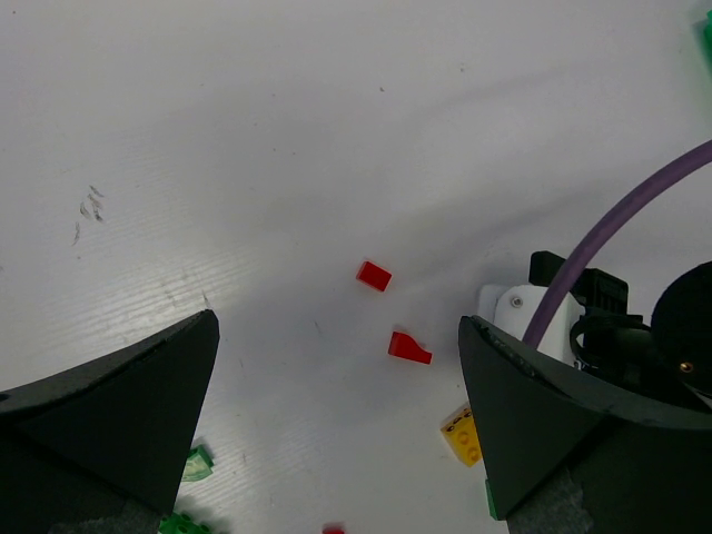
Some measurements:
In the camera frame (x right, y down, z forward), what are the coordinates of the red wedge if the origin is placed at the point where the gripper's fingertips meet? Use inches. (2.0, 1.8, 7.9)
